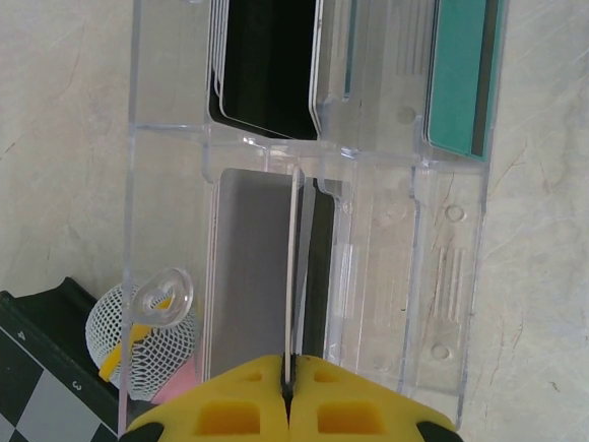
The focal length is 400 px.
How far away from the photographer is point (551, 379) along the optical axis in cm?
16.5

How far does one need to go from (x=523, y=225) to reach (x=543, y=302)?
0.033 meters

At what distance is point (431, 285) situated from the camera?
0.177 m

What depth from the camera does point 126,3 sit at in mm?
215

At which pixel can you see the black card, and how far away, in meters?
(267, 55), 0.107 meters

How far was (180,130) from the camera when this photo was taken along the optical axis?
20.9 cm

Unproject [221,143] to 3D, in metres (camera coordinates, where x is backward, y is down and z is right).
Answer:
(-0.203, -0.039, -0.037)

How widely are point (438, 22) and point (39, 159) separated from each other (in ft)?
0.755

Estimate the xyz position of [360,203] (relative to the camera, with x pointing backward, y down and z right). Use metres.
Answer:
(-0.183, -0.008, 0.030)

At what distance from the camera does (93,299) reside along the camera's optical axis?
228 millimetres

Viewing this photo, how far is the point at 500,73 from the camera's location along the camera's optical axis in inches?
6.38

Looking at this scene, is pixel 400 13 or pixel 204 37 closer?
pixel 400 13

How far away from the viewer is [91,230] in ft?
0.749

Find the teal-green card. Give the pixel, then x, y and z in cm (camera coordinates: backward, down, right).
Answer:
(462, 66), at (-13.7, -5.3, 5.7)

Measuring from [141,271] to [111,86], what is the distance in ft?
0.343

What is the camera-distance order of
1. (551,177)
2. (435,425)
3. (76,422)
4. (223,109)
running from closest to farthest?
1. (435,425)
2. (223,109)
3. (551,177)
4. (76,422)

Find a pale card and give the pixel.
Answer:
(292, 278)

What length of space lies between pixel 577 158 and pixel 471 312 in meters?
0.075

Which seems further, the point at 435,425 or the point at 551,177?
the point at 551,177

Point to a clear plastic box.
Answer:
(445,290)

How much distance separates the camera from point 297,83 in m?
0.116
